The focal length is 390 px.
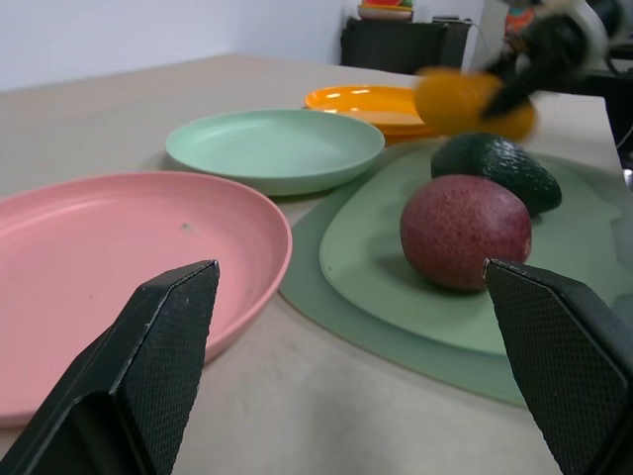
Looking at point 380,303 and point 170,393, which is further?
point 380,303

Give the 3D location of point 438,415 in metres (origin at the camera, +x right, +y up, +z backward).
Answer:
(0.047, -0.067, -0.148)

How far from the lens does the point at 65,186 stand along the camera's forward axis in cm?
25.3

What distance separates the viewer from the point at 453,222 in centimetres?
18.3

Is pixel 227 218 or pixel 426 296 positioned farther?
pixel 227 218

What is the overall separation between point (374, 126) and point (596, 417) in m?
0.38

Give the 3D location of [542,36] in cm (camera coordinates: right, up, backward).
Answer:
(17.4, 15.7, -29.7)

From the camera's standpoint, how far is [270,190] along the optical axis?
0.28 meters

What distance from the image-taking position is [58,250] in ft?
0.74

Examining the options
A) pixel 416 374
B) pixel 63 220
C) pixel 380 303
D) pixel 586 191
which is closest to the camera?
pixel 416 374

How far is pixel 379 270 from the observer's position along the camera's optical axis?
21.9 centimetres

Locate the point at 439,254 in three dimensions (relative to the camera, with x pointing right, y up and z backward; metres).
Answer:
(0.058, -0.007, -0.186)

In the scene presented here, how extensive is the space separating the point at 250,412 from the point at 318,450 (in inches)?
1.17

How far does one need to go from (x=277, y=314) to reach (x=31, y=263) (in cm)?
14.2

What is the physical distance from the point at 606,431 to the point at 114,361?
3.04 inches

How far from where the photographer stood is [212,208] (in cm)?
26.0

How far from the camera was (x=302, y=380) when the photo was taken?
0.529 feet

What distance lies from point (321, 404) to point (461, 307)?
86mm

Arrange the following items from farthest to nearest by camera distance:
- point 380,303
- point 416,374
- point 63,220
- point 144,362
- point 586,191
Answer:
point 586,191 → point 63,220 → point 380,303 → point 416,374 → point 144,362

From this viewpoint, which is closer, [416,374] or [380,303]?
[416,374]

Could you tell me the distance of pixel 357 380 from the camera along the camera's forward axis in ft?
0.53

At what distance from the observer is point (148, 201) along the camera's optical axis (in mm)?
267

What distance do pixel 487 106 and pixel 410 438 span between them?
0.28m
